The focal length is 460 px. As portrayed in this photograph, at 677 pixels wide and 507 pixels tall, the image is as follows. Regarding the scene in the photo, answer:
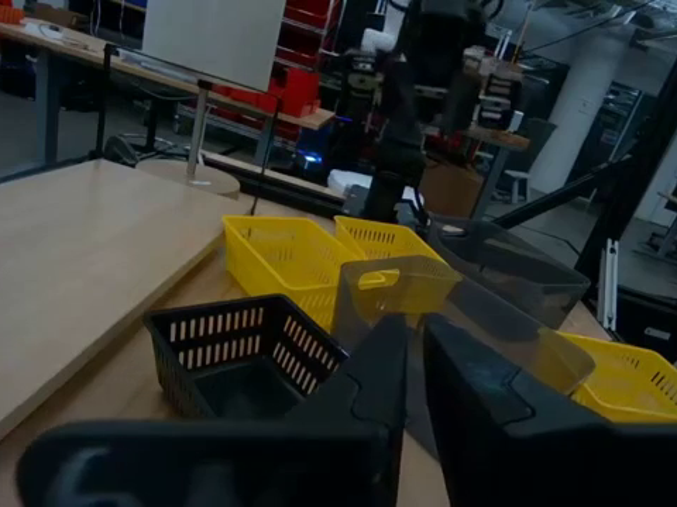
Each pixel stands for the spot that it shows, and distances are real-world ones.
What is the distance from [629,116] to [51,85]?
4.17 metres

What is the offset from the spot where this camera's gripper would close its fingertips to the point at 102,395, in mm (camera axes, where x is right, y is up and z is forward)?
(-181, -77, 217)

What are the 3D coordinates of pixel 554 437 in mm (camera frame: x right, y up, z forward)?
(26, -22, 53)

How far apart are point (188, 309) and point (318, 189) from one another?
53.7cm

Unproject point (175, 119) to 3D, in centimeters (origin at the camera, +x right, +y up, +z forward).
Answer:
(-104.4, 87.0, 304.7)

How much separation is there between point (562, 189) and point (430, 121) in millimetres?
339

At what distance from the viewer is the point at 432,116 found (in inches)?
19.19

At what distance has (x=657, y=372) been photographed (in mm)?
448

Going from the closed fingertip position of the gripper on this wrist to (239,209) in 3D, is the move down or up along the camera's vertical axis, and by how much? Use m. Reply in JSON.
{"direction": "up", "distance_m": 0.077}

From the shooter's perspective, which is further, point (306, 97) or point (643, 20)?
point (643, 20)

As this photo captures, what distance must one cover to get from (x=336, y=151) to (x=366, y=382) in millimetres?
2743

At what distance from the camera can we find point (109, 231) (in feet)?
1.47

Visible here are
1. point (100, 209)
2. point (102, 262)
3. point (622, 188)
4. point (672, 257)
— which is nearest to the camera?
point (102, 262)

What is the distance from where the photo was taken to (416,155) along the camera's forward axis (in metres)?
0.69

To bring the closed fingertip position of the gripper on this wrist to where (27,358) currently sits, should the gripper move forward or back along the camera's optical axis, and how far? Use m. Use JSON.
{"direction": "forward", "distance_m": 0.168}

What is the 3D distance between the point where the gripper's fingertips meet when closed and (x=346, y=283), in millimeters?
272

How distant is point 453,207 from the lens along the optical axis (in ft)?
7.83

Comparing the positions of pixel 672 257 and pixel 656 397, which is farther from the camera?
pixel 672 257

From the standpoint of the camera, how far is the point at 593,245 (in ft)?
2.36

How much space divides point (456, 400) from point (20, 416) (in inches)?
10.15

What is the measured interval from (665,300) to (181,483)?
0.93m

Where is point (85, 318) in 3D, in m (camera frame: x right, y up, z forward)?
(-0.170, -0.045, 0.323)

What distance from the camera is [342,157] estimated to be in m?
2.74

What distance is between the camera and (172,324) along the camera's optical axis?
13.24 inches

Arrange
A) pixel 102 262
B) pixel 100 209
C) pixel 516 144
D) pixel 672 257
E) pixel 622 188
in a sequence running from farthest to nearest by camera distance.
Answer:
pixel 672 257 → pixel 516 144 → pixel 622 188 → pixel 100 209 → pixel 102 262

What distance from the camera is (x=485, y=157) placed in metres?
2.35

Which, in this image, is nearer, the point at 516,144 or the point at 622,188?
the point at 622,188
